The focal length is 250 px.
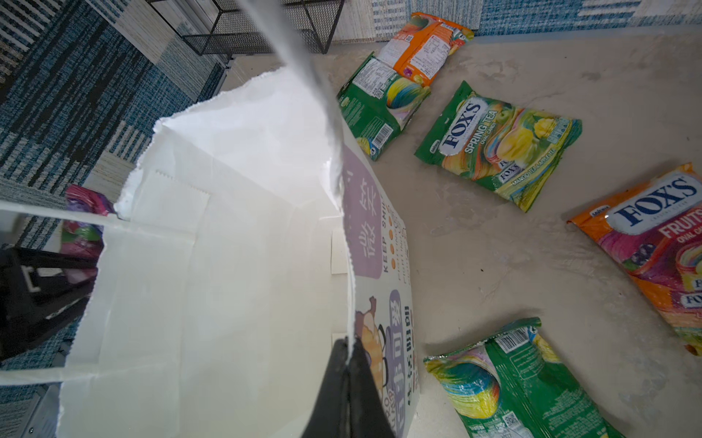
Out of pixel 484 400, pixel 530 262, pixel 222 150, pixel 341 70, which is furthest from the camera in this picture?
pixel 341 70

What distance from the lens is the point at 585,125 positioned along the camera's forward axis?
1.111 feet

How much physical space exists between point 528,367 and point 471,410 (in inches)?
2.77

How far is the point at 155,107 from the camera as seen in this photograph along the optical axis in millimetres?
579

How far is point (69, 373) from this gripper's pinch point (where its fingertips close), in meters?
0.15

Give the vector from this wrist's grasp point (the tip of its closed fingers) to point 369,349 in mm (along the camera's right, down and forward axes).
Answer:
(9, -2, 1)

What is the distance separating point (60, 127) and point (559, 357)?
32.71 inches

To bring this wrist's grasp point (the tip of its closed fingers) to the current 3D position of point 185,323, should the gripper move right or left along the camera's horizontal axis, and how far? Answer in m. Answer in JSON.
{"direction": "left", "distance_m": 0.117}

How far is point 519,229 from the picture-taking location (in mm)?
322

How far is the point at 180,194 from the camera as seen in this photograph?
0.579 feet

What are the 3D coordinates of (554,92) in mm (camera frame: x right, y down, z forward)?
(307, -172, 366)

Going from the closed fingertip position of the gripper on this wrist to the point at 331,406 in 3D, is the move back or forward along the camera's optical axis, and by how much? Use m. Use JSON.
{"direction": "back", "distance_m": 0.030}

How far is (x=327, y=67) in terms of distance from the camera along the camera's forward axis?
1.740ft

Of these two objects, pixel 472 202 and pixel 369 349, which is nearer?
pixel 369 349

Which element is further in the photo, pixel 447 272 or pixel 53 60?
pixel 53 60

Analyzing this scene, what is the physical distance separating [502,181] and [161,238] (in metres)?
0.37

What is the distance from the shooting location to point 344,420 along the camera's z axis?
6.3 centimetres

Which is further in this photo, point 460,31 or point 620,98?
point 460,31

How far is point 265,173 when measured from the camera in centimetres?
21.2

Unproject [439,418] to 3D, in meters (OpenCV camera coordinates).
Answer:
(0.106, 0.217, 0.283)

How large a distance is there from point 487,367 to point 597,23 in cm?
52.1

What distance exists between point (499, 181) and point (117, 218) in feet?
1.26

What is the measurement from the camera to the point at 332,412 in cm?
6.2

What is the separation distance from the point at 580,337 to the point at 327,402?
0.34m

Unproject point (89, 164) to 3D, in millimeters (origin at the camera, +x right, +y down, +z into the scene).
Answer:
(-515, -97, 493)

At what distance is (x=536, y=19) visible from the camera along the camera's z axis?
0.41 meters

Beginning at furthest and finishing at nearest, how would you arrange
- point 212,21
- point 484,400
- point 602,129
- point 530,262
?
point 212,21
point 602,129
point 530,262
point 484,400
